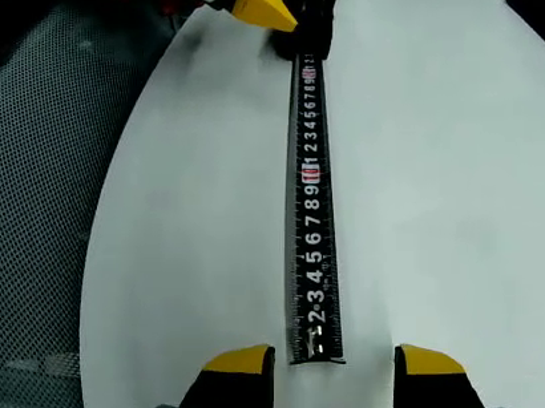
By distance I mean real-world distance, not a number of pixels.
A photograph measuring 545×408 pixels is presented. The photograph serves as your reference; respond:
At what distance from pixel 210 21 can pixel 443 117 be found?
0.940 ft

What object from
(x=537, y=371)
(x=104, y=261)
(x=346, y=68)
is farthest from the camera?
(x=346, y=68)

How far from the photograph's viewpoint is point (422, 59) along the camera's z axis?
0.21 metres

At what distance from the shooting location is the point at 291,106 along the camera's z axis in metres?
0.20

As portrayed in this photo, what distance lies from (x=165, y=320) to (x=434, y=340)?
0.497 feet

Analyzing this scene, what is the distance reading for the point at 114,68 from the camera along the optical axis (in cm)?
24.8

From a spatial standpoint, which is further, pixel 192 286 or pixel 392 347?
pixel 192 286

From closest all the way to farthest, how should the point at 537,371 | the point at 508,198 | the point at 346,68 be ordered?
1. the point at 537,371
2. the point at 508,198
3. the point at 346,68

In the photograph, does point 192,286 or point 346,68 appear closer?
point 192,286

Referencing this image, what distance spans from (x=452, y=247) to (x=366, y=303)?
6.2 centimetres

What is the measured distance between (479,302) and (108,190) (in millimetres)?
267

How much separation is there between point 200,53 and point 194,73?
3.5 centimetres

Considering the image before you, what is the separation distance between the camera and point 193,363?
0.446 ft

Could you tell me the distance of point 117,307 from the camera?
157 mm

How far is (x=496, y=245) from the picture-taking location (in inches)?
5.15

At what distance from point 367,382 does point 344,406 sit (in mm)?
18

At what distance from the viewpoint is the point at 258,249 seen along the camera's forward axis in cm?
15.8

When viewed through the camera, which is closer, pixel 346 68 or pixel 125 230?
pixel 125 230

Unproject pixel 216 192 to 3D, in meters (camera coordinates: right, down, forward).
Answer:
(-0.037, -0.008, 0.179)

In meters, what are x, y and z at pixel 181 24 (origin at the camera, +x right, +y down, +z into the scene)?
(-0.146, -0.253, 0.333)

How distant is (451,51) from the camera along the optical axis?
0.21 metres

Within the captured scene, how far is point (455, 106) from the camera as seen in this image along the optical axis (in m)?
0.18

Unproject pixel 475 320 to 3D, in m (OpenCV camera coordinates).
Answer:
(0.109, 0.067, 0.116)
